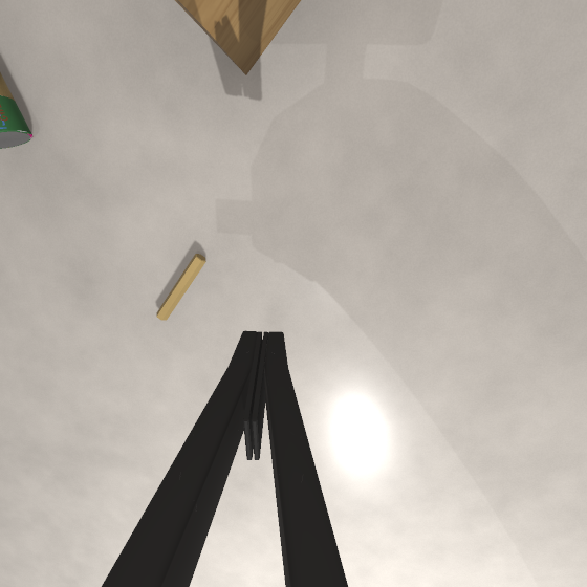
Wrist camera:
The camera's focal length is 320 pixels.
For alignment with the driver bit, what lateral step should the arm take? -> From here, 56 mm left.
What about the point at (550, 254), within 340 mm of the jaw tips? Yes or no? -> Yes.
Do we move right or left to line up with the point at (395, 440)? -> Right!
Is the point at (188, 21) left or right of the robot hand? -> Left for the point at (188, 21).
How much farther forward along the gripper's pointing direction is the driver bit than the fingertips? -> 74 mm ahead.
